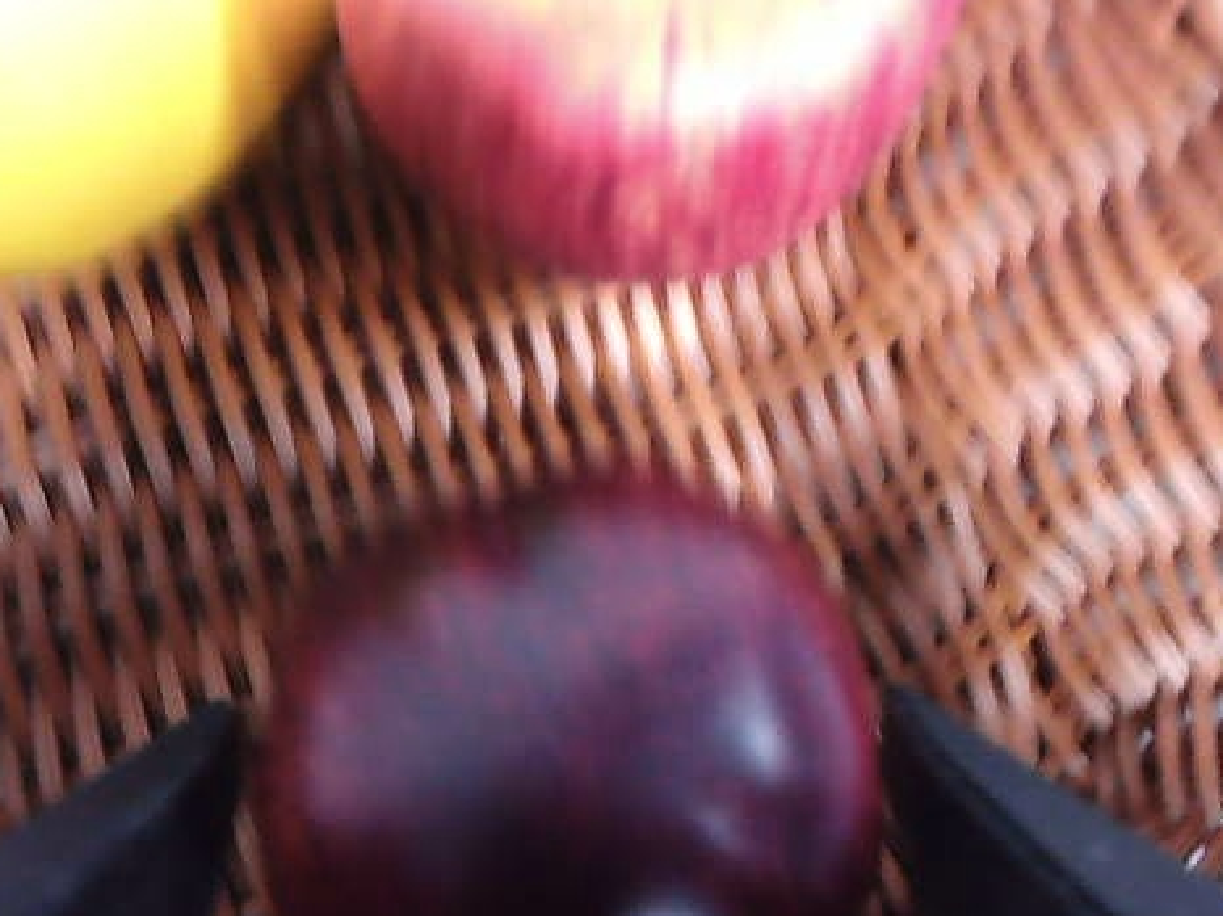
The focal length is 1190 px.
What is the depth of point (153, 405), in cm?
16.1
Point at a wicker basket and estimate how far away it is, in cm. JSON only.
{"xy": [1072, 392], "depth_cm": 14.8}
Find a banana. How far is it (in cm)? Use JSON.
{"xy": [24, 48], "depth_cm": 10.9}
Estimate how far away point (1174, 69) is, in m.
0.130
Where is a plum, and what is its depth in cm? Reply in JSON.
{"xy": [573, 809], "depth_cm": 9.2}
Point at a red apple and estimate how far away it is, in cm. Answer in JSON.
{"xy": [652, 24], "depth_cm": 10.9}
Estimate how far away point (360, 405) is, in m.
0.163
